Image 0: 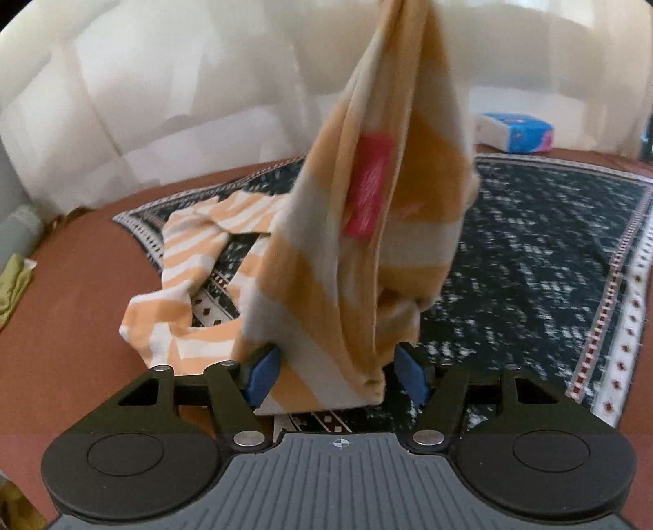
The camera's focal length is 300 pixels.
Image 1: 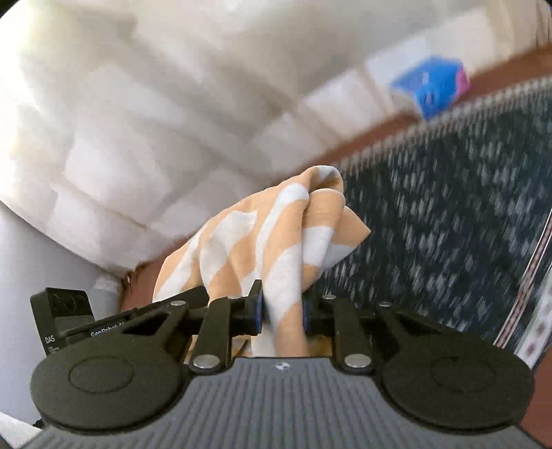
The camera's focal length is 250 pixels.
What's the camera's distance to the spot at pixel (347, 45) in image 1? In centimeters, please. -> 35.6 centimetres.
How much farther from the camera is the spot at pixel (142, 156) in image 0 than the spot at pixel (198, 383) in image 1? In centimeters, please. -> 54.0 centimetres.
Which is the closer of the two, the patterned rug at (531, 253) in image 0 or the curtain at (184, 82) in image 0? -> The patterned rug.
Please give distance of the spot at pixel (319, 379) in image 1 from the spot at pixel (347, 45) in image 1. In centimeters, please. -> 47.0 centimetres.
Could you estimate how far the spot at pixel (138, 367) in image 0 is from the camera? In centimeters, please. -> 21.9 centimetres.
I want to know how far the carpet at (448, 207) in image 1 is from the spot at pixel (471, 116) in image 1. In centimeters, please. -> 17.2 centimetres.
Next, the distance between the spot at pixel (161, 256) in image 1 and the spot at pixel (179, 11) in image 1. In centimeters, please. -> 77.9 centimetres.
